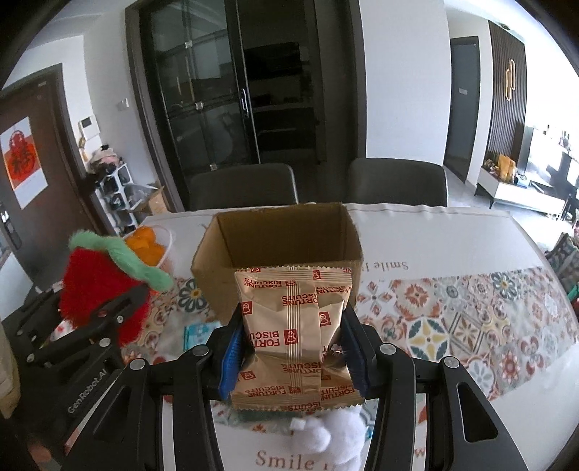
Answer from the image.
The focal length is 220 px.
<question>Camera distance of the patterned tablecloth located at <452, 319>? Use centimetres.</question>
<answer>32.9</answer>
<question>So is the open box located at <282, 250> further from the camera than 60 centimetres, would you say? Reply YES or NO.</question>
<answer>NO.</answer>
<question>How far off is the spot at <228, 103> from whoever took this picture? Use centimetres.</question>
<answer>121.0</answer>
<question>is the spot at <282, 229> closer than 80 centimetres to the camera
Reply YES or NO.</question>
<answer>YES.</answer>
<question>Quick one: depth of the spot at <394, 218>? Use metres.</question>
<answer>0.576</answer>
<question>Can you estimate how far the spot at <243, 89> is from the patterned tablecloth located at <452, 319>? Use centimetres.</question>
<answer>154.4</answer>
